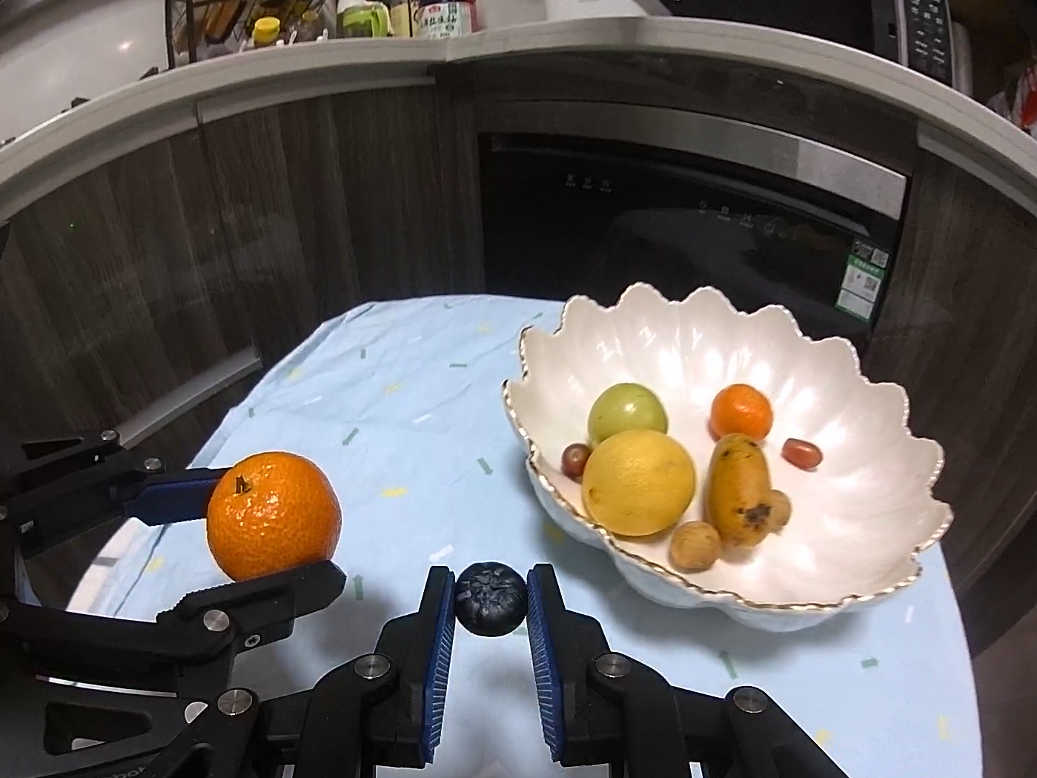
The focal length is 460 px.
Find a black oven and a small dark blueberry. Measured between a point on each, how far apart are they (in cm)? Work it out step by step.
Black oven: pixel (691, 222), depth ≈ 45.1 cm
Small dark blueberry: pixel (490, 599), depth ≈ 11.4 cm
Gap in the image plane ≈ 39.4 cm
Depth gap = 45.1 - 11.4 = 33.7 cm
Distance = √(gap in the image plane² + depth gap²) = √(39.4² + 33.7²) = 51.8 cm
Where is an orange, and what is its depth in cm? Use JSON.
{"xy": [273, 515], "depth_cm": 12.2}
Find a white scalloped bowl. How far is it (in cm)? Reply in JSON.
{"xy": [867, 467], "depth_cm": 23.3}
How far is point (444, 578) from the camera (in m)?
0.113
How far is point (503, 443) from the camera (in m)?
0.305
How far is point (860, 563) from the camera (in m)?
0.185
